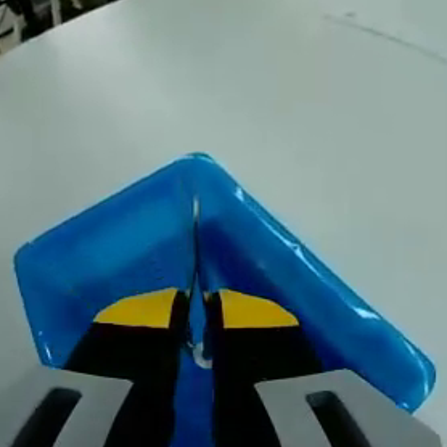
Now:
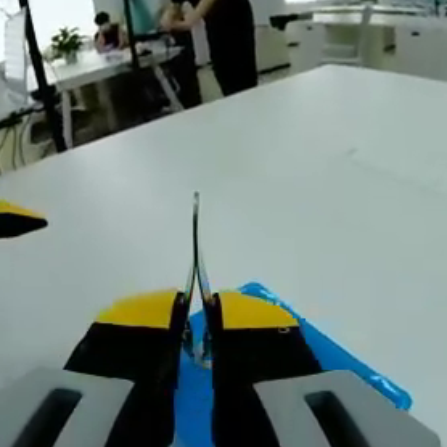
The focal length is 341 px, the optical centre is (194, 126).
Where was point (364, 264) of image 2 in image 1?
[374, 142]
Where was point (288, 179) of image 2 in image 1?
[278, 40]
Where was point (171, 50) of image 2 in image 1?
out of view
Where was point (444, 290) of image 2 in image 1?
out of view
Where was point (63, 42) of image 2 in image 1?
out of view
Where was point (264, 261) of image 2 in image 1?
[240, 133]
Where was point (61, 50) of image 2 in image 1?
out of view
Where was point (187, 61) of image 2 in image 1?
out of view
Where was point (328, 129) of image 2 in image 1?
out of view
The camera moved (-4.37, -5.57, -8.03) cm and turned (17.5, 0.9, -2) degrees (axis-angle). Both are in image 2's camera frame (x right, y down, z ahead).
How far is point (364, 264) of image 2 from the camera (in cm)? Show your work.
Same point in image 1: (374, 142)
Lens distortion: too large to triangulate
Depth by eye ≈ 30.5 cm
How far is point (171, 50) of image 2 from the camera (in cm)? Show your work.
Same point in image 1: out of view, so can't triangulate
Depth by eye ≈ 232.8 cm
